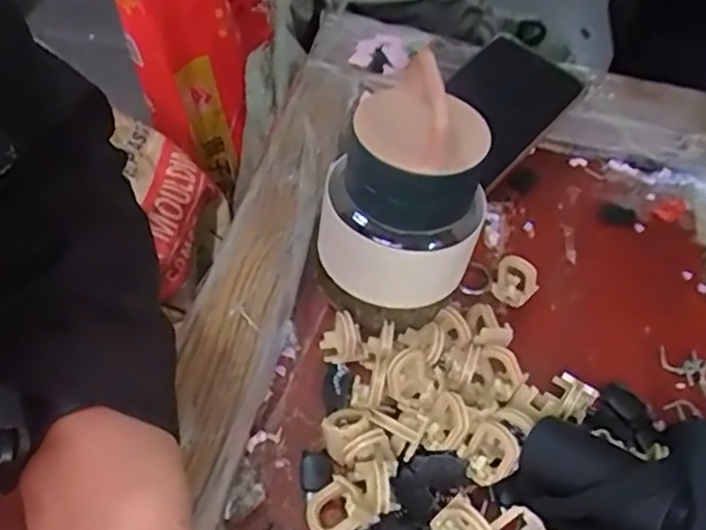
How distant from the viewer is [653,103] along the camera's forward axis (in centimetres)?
45.0

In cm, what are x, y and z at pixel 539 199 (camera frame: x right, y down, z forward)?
(12.1, -4.3, 43.3)

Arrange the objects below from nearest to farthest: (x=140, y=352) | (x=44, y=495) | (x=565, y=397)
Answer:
1. (x=44, y=495)
2. (x=140, y=352)
3. (x=565, y=397)

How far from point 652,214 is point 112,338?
342mm

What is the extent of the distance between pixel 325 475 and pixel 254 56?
0.62 m

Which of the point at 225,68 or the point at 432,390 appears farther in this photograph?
the point at 225,68

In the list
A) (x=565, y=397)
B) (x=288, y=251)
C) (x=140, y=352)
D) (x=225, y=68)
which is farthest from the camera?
(x=225, y=68)

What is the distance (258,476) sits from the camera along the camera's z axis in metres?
0.29

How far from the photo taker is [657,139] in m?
0.45

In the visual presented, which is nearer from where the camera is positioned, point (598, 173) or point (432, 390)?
point (432, 390)

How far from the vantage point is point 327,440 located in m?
0.29

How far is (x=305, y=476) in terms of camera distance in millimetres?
293

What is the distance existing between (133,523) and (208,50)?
31.16 inches

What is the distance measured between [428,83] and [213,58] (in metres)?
0.69

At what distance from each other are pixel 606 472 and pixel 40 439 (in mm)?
213

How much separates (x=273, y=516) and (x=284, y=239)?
0.478 ft

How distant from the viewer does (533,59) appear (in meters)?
0.48

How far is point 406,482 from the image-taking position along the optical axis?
0.29 metres

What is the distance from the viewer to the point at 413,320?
0.34 m

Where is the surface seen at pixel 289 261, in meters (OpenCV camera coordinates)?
(-0.034, -0.002, 0.353)

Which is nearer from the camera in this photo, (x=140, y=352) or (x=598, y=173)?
(x=140, y=352)

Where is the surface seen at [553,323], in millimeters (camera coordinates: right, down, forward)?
(111, 32, 367)

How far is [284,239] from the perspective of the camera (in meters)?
0.36
